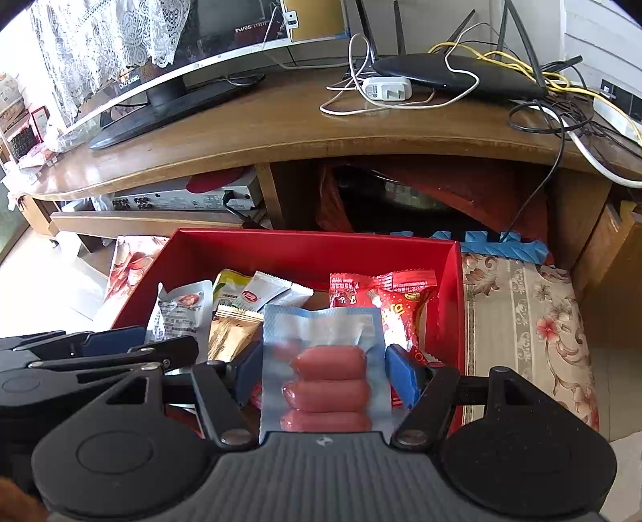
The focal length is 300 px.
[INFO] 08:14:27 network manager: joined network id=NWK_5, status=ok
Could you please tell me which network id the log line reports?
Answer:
The log line reports the network id NWK_5.
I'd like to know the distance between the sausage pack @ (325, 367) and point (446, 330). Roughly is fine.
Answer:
12 centimeters
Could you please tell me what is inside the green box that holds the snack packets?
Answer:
The box is actually red, and it holds several small packets in colours such as silver, gold and red.
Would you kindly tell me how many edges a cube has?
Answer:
Twelve edges
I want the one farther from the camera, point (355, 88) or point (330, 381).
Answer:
point (355, 88)
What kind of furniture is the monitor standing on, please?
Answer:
The monitor is standing on a brown wooden desk.
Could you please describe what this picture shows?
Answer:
A black gripper is reaching toward a clear pack of sausages in front of a red box of small snack packets, with a wooden desk holding a monitor and tangled cables behind.
